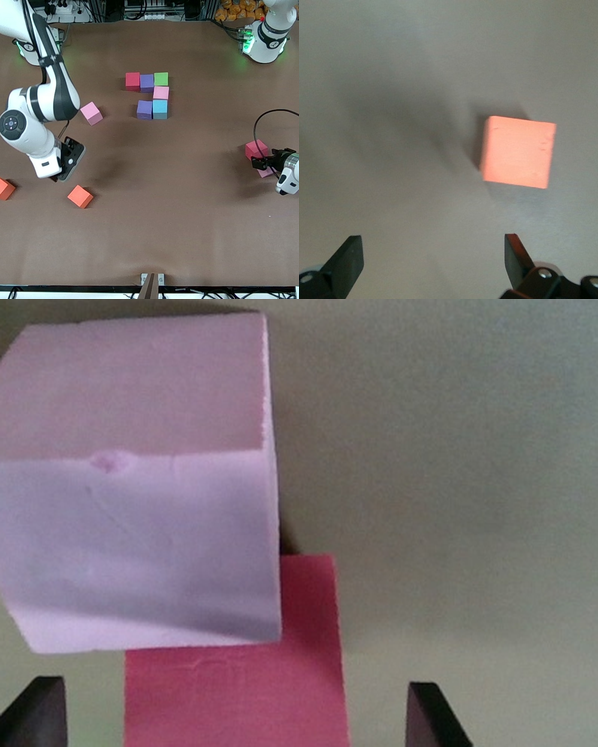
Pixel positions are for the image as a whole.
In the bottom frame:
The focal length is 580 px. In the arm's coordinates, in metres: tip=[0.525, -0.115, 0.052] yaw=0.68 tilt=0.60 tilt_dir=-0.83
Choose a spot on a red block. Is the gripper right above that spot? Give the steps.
Red block: pixel (237, 671)
Where the gripper would land: (237, 710)
Gap right in the image ≈ 0.001 m
Gap up in the image ≈ 0.014 m
Image right, in the arm's axes = (cos(yaw), sin(yaw)) = (cos(0.68), sin(0.68)) = (0.778, 0.629)
Image up, in the arm's axes = (-sin(yaw), cos(yaw)) = (-0.629, 0.778)
Move = gap right × image right + gap up × image up = 0.001 × (0.778, 0.629) + 0.014 × (-0.629, 0.778) = (-0.008, 0.012) m
Goal = tip + move = (0.525, -0.115) + (-0.008, 0.012) = (0.517, -0.103) m
Distance to move = √((-0.008)² + 0.012²) = 0.014 m
Lined up (within 0.02 m)? 0.014 < 0.02, so yes
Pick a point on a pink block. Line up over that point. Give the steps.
Pink block: pixel (120, 501)
Where the gripper would land: (237, 710)
Gap right in the image ≈ -0.018 m
Gap up in the image ≈ 0.081 m
Image right, in the arm's axes = (cos(yaw), sin(yaw)) = (cos(0.68), sin(0.68)) = (0.778, 0.629)
Image up, in the arm's axes = (-sin(yaw), cos(yaw)) = (-0.629, 0.778)
Move = gap right × image right + gap up × image up = -0.018 × (0.778, 0.629) + 0.081 × (-0.629, 0.778) = (-0.065, 0.052) m
Goal = tip + move = (0.525, -0.115) + (-0.065, 0.052) = (0.460, -0.063) m
Distance to move = √((-0.065)² + 0.052²) = 0.083 m
Lined up already (within 0.02 m)? 0.083 ≥ 0.02, so no
